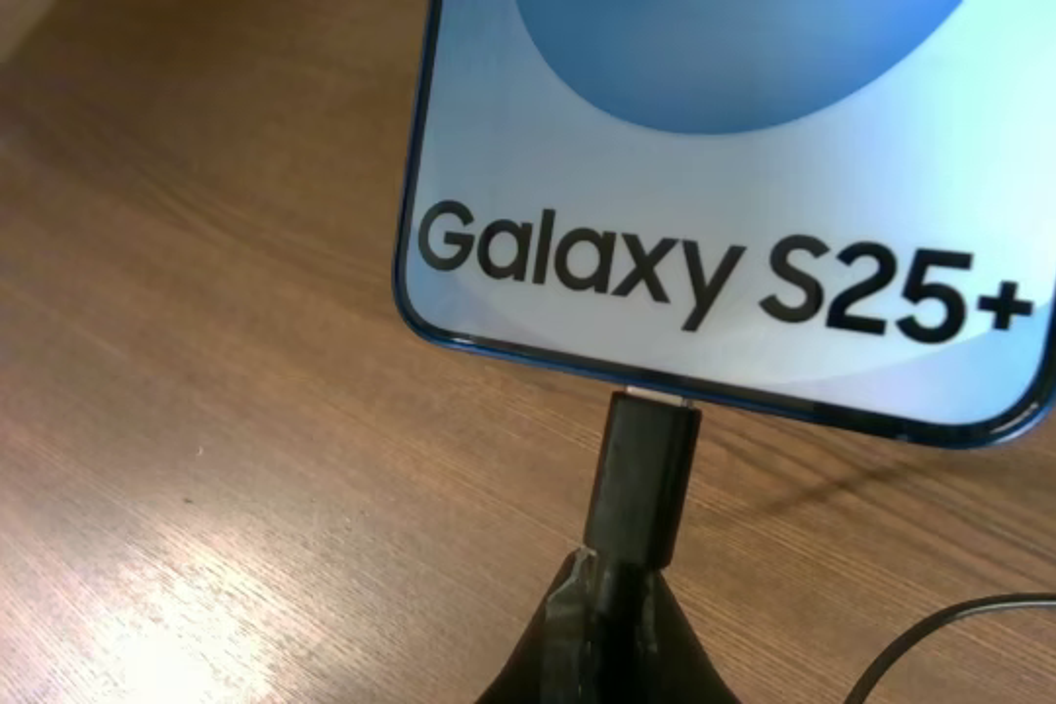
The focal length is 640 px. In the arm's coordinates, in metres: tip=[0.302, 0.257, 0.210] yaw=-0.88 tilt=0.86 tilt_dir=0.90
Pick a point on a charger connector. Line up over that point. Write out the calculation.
Charger connector: at (646, 470)
Where the gripper would land: (733, 613)
Error right in the picture: about 0.008 m, ignoring height (the point only appears left of the landing spot because of the viewpoint)
Error up in the picture: about 0.013 m
Picture right, in the arm's axes = (cos(yaw), sin(yaw)) = (cos(-0.88), sin(-0.88)) = (0.637, -0.771)
Picture up, in the arm's axes = (-sin(yaw), cos(yaw)) = (0.771, 0.637)
Move = error right * picture right + error up * picture up = 0.008 * (0.637, -0.771) + 0.013 * (0.771, 0.637) = (0.015, 0.002) m
Target = tip + move = (0.302, 0.257) + (0.015, 0.002) = (0.317, 0.259) m
Length of the move = sqrt(0.015^2 + 0.002^2) = 0.015 m
Lined up before moving (within 0.02 m)? 0.015 < 0.02, so yes
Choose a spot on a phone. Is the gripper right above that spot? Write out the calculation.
Phone: at (744, 176)
Where the gripper would land: (733, 613)
Error right in the picture: about 0.024 m
Error up in the picture: about 0.037 m
Picture right, in the arm's axes = (cos(yaw), sin(yaw)) = (cos(-0.88), sin(-0.88)) = (0.637, -0.771)
Picture up, in the arm's axes = (-sin(yaw), cos(yaw)) = (0.771, 0.637)
Move = error right * picture right + error up * picture up = 0.024 * (0.637, -0.771) + 0.037 * (0.771, 0.637) = (0.044, 0.005) m
Target = tip + move = (0.302, 0.257) + (0.044, 0.005) = (0.346, 0.262) m
Length of the move = sqrt(0.044^2 + 0.005^2) = 0.044 m
Lined up (within 0.02 m)? 0.044 >= 0.02, so no
